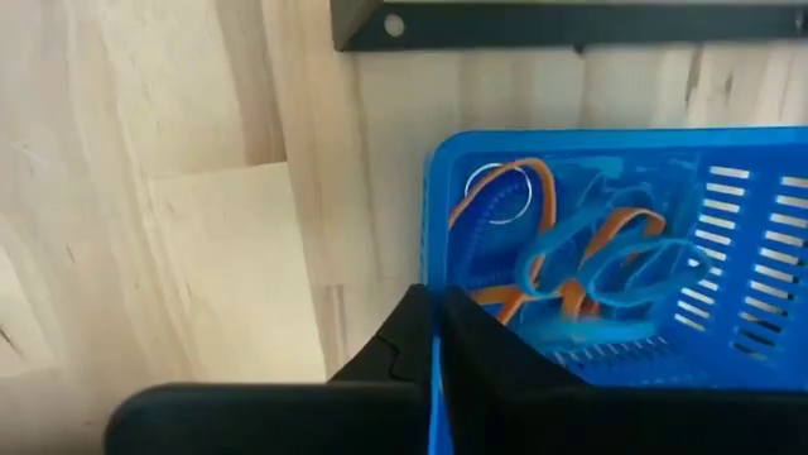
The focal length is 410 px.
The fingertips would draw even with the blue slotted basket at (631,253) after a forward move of 2.3 in.
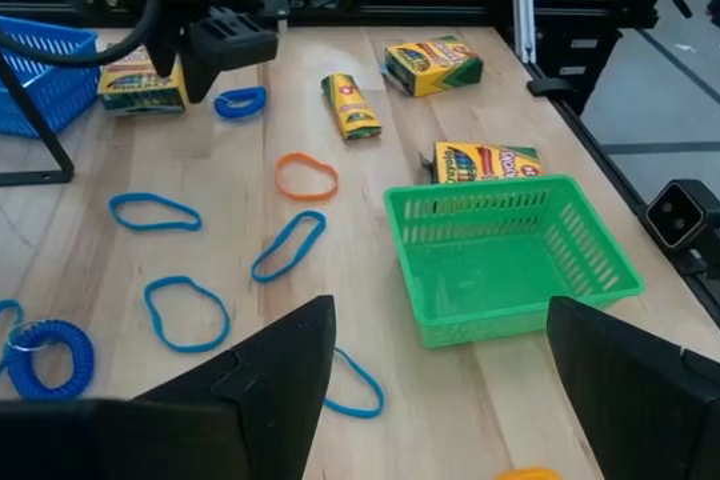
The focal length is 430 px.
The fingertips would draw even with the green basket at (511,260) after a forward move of 9.0 in.
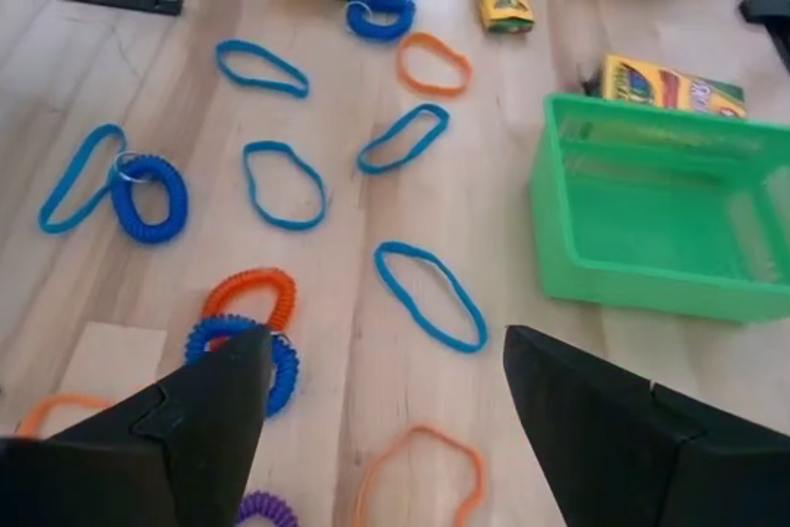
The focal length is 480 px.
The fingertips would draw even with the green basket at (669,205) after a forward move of 8.0 in.
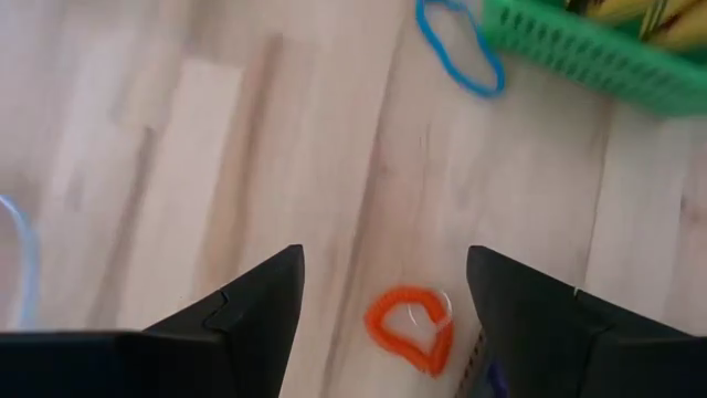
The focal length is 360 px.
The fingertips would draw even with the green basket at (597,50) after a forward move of 3.6 in.
